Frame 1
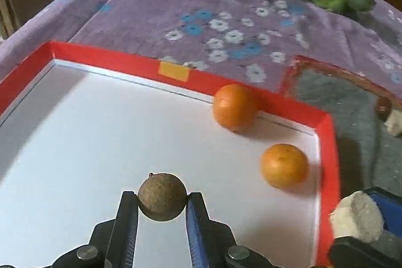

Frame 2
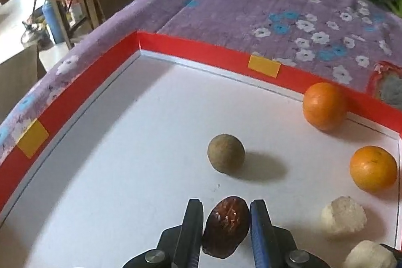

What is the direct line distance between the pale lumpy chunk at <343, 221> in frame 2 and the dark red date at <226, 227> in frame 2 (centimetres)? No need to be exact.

7 centimetres

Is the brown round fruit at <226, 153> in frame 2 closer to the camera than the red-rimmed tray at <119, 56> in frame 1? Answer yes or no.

yes

